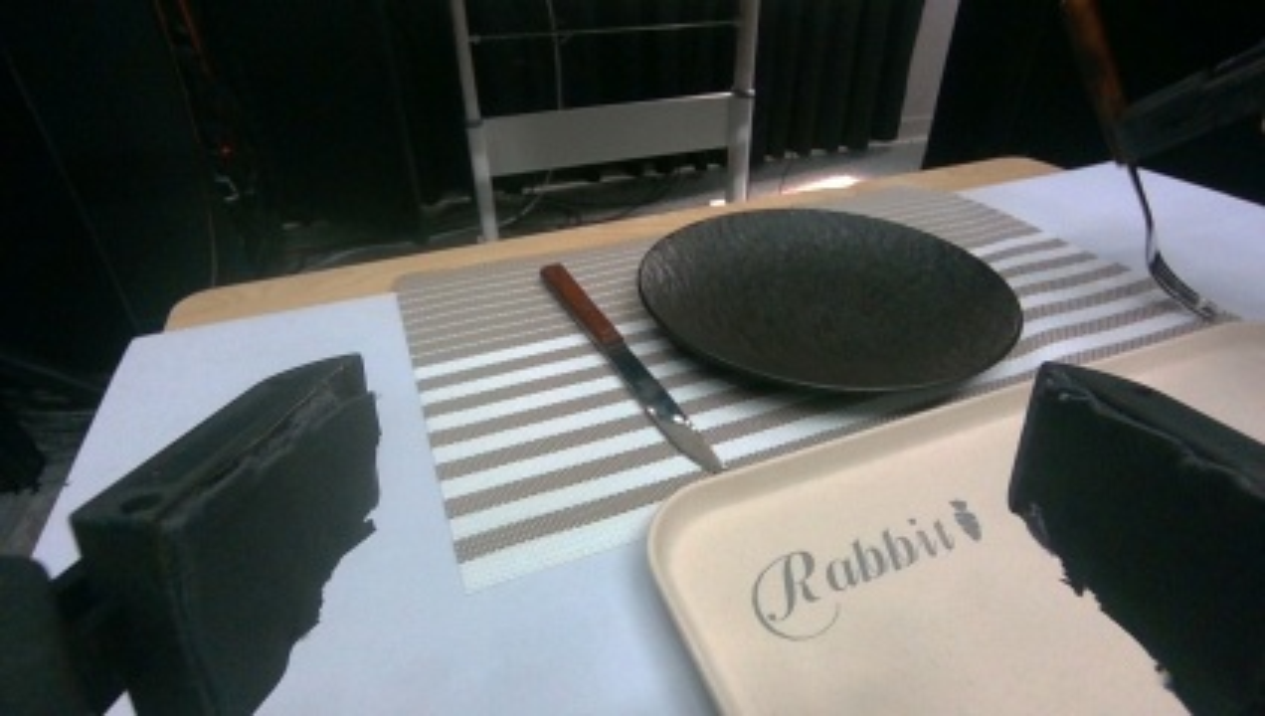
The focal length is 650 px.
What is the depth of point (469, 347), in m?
0.360
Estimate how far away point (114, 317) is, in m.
1.204
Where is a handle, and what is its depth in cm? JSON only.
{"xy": [568, 290], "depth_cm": 39.1}
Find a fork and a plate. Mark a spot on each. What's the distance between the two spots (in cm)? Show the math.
Fork: at (1197, 305), depth: about 38.5 cm
Plate: at (824, 299), depth: about 38.1 cm
Offset across the image: about 22.5 cm
Depth offset = 38.5 - 38.1 = 0.4 cm
Total distance = sqrt(offset across the image^2 + depth offset^2) = sqrt(22.5^2 + 0.4^2) = 22.5 cm
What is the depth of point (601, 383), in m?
0.330
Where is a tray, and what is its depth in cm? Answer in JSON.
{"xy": [956, 633], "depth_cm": 21.1}
